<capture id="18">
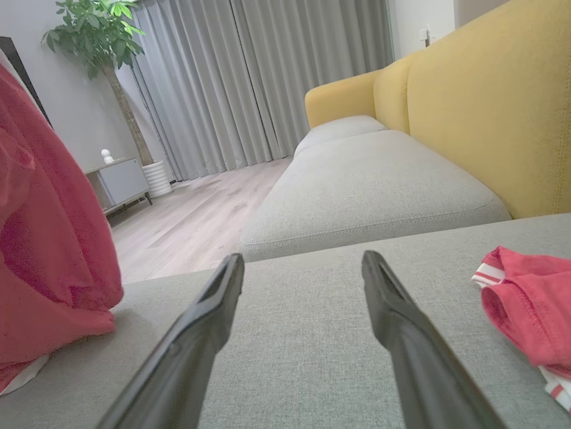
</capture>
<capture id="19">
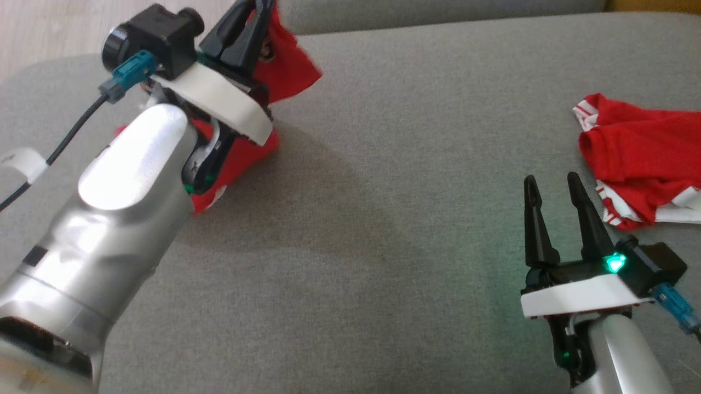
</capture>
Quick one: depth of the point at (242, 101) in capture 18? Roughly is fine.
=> 354 centimetres
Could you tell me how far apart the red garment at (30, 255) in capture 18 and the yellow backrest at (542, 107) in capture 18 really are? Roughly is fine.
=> 69 centimetres
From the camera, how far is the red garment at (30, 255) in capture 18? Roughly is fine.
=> 28 centimetres
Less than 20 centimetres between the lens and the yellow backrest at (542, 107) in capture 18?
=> no
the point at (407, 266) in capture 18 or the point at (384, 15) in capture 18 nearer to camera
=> the point at (407, 266) in capture 18
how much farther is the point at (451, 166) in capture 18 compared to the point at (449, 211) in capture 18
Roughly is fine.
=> 18 centimetres
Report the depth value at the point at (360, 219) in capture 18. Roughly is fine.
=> 57 centimetres
